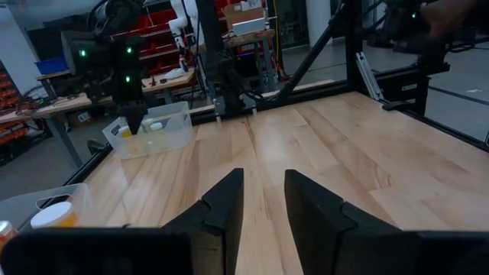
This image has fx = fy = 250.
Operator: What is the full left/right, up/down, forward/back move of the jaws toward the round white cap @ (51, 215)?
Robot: 0.257 meters left; 0.139 meters down; 0.160 meters forward.
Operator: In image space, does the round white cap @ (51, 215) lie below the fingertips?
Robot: Yes.
